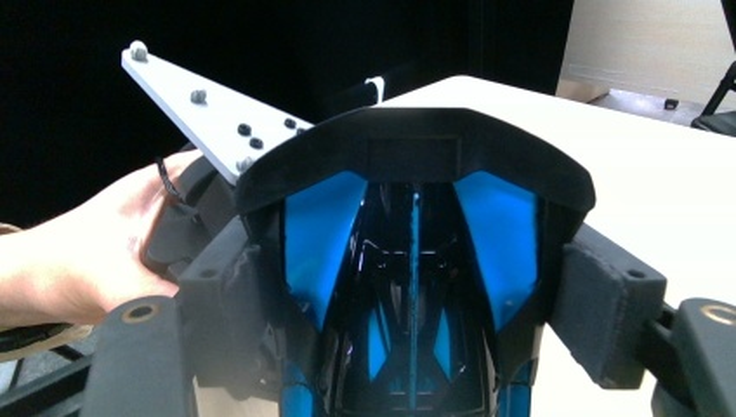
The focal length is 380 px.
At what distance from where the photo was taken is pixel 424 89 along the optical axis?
2.181ft

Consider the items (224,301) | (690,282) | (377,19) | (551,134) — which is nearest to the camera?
(224,301)

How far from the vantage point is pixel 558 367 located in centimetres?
22.1

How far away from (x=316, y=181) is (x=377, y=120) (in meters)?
0.016

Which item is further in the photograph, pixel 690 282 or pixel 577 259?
pixel 690 282

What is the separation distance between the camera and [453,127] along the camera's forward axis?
66 millimetres

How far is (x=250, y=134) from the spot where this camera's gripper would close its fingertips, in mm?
59

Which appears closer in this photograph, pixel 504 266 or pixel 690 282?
pixel 504 266

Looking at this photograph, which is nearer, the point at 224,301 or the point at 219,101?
the point at 224,301

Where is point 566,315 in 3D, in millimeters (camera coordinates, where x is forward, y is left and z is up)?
(79, -42, -22)

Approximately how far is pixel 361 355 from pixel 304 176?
4.2 cm

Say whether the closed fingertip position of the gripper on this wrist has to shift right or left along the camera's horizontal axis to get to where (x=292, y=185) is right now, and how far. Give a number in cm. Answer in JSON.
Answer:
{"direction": "left", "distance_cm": 2.3}

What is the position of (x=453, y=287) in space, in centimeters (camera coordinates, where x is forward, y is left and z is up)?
(8.4, -1.9, -1.8)

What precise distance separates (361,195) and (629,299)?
5.0 cm

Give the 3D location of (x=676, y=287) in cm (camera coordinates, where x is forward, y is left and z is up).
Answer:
(25.2, -20.8, -5.4)

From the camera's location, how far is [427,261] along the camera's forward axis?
8.4 centimetres

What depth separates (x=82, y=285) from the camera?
15.1 centimetres

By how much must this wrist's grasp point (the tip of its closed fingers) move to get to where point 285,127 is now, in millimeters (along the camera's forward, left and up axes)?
(25, 39, 36)

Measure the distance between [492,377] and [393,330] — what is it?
0.025 meters

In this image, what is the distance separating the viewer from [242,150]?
12.1 centimetres

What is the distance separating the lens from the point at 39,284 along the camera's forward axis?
0.160 m

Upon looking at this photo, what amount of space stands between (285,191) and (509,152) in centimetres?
4.2

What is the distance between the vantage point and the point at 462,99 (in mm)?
591

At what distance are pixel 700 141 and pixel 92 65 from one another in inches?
38.31

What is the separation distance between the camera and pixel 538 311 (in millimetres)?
80

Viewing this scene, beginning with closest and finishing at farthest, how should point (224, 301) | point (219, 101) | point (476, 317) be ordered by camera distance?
point (224, 301)
point (476, 317)
point (219, 101)

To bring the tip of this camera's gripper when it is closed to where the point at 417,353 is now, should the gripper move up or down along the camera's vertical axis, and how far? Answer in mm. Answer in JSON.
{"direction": "down", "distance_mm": 26}
